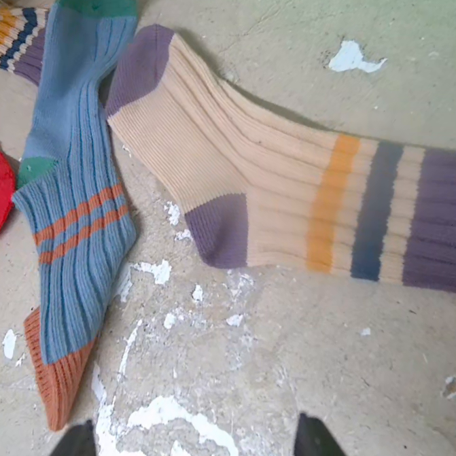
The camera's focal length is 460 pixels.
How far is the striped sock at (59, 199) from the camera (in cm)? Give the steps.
Actual size ≈ 8.0 cm
Edges: (13, 199), (126, 199)
Apparent size = 126 − 13 = 113 px
Distance = focal length × actual size / apparent size = 460 × 8.0 / 113 = 32.6 cm
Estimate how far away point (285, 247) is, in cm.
23.8
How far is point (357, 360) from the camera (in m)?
0.208
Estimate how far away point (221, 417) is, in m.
0.224
